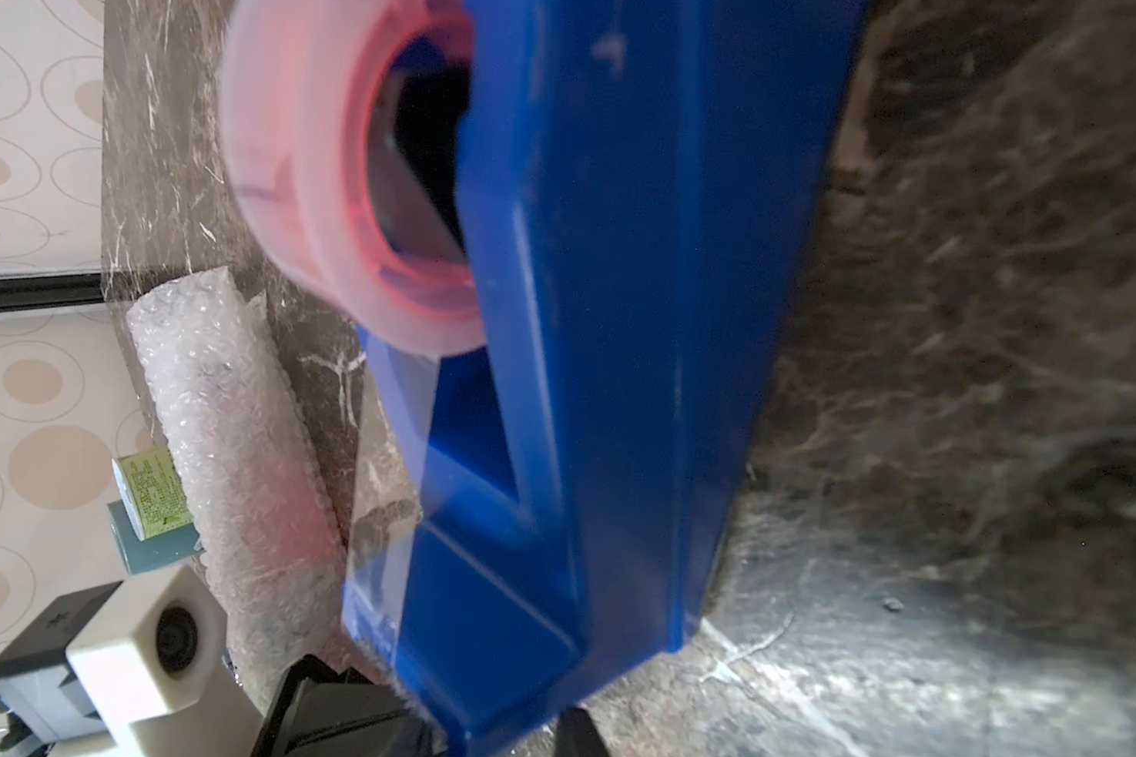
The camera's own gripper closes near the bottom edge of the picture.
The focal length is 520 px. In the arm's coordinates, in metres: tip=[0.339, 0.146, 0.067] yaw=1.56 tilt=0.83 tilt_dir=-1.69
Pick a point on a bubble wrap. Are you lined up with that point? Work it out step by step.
Bubble wrap: pixel (226, 456)
Spot straight below the gripper: (499, 738)
Error right in the image ≈ -0.208 m
Error up in the image ≈ -0.018 m, ignoring height (the point only appears above the landing spot because of the viewpoint)
Image right, in the arm's axes = (cos(yaw), sin(yaw)) = (cos(1.56), sin(1.56)) = (0.011, 1.000)
Image up, in the arm's axes = (-sin(yaw), cos(yaw)) = (-1.000, 0.011)
Move = error right · image right + error up · image up = -0.208 · (0.011, 1.000) + (-0.018) · (-1.000, 0.011) = (0.016, -0.208) m
Goal = tip + move = (0.339, 0.146) + (0.016, -0.208) = (0.355, -0.062) m
Distance to move = √(0.016² + (-0.208)²) = 0.209 m
Lined up (within 0.02 m)? 0.209 ≥ 0.02, so no
